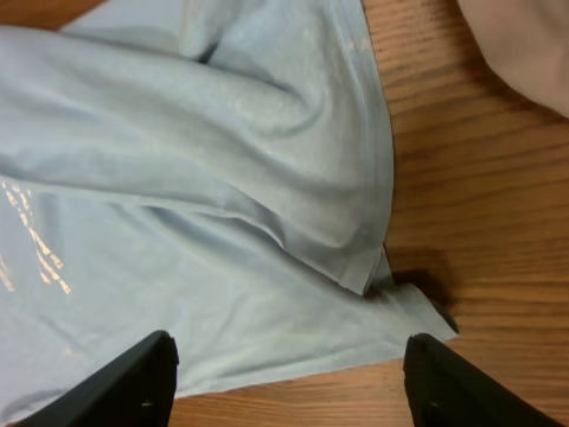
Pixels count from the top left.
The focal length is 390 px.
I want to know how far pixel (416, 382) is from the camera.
approx. 87 millimeters
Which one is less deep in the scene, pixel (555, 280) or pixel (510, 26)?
pixel (510, 26)
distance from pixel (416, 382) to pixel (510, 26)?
approx. 128 millimeters
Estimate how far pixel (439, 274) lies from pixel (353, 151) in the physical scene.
approx. 85 millimeters
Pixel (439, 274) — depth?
approx. 216 millimeters
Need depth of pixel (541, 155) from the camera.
approx. 184 millimeters
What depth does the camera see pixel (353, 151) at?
approx. 207 millimeters
